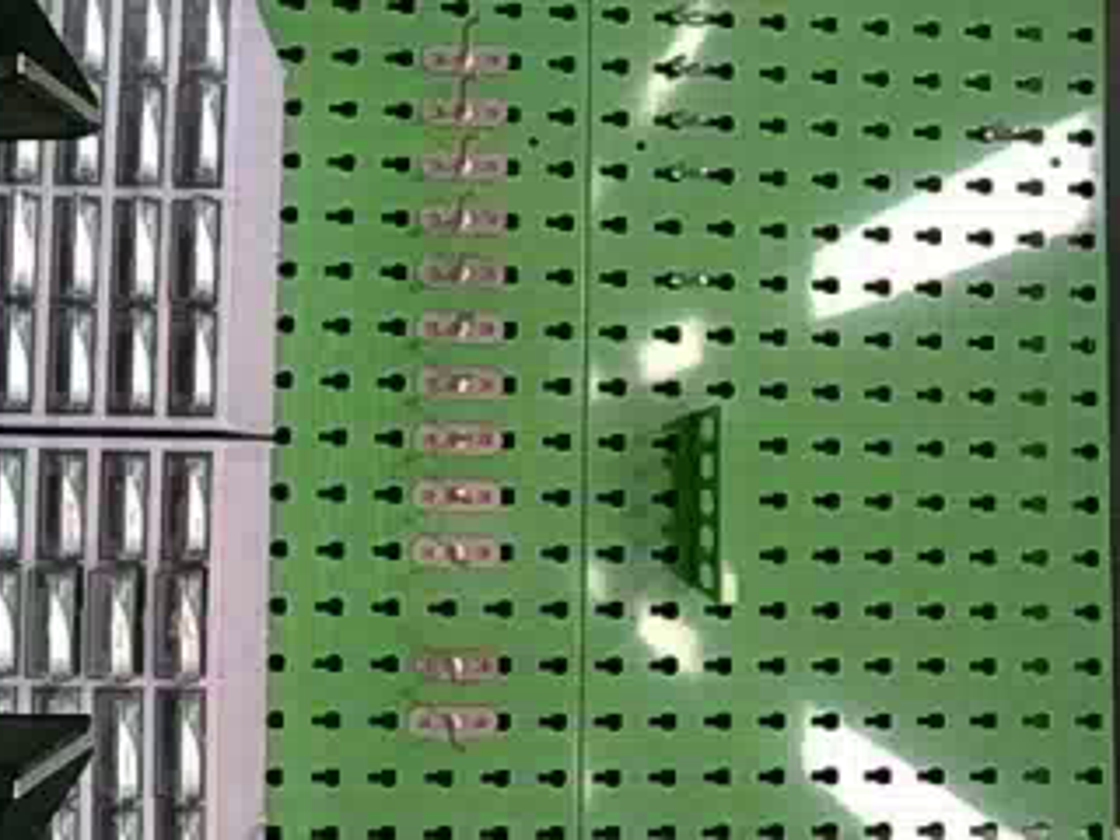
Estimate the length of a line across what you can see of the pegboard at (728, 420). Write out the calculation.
Physical span: about 75.5 cm
Edge pixels: (281, 420), (1104, 420)
Span in the image = 1104 - 281 = 823 px
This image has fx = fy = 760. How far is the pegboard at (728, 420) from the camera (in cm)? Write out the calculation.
Distance from the camera = focal length * physical span / span in the image = 760 * 75.5 / 823 = 69.7 cm
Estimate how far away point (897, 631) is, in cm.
67.9
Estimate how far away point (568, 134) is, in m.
0.688
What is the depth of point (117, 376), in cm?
51.9
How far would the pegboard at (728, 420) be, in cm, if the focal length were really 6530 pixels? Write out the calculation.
Distance from the camera = focal length * physical span / span in the image = 6530 * 75.5 / 823 = 599.0 cm
